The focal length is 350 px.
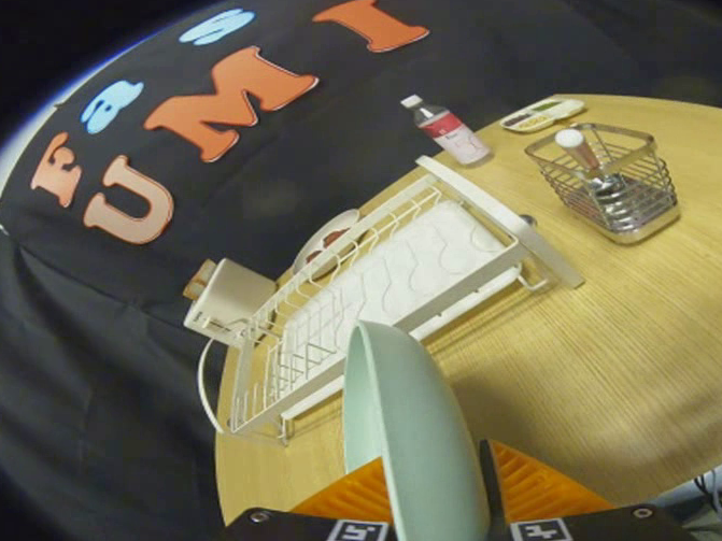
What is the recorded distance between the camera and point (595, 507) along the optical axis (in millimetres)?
59

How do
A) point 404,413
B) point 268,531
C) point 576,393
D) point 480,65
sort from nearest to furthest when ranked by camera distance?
point 268,531 → point 404,413 → point 576,393 → point 480,65

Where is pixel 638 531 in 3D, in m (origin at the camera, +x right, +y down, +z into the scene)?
(0.058, 0.066, 0.037)

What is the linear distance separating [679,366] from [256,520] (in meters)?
0.228

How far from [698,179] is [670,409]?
24.0cm

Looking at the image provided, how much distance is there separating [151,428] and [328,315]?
0.887 meters

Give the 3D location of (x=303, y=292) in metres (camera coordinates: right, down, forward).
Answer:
(-0.109, 0.044, 0.666)

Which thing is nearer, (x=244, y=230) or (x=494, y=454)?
(x=494, y=454)

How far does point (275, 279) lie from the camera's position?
3.279 ft

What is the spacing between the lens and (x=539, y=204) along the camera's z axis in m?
0.345

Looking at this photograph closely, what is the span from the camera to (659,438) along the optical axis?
12.0 cm

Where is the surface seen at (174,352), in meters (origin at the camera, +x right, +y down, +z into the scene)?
(-0.652, 0.279, 1.058)

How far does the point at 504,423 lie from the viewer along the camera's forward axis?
0.211 meters

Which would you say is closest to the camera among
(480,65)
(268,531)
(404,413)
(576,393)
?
(268,531)

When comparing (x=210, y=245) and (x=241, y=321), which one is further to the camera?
(x=210, y=245)

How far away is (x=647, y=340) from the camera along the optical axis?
0.534ft

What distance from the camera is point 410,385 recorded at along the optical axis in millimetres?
102

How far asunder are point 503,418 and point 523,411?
0.018 metres

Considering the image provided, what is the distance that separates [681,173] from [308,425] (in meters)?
0.521

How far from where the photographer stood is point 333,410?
14.81 inches

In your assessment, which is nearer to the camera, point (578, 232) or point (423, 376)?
point (423, 376)

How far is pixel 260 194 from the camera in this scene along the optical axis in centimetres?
83.6

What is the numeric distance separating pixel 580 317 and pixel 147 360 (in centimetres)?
119.8
